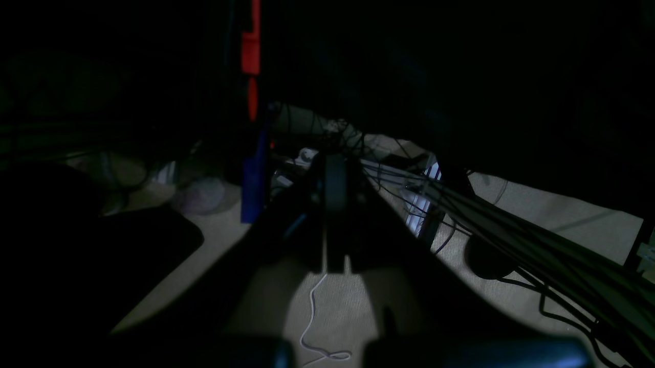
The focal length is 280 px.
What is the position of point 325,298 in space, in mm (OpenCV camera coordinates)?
(-28, 428, 1070)

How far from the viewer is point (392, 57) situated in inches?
6.90

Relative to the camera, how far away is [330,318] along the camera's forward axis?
1.087m

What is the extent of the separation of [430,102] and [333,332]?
1.117 metres

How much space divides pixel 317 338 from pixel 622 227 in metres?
1.229

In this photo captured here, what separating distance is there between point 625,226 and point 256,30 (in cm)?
143.8

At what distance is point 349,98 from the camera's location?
17.9 cm

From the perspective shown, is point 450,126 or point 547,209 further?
point 547,209

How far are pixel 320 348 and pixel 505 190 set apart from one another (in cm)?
92.5

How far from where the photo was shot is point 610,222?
1009mm

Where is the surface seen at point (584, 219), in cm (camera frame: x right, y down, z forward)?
(91.6, 11.9, 100.3)

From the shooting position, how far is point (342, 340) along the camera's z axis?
3.628 ft

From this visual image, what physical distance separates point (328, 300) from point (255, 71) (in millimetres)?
1040

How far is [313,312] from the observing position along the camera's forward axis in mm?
1079

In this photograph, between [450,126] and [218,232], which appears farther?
[218,232]

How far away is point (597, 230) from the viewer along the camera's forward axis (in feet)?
3.321

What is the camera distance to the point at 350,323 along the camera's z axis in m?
1.093

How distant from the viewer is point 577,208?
996mm

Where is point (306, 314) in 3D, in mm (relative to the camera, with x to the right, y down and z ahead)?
(-104, 494, 1079)
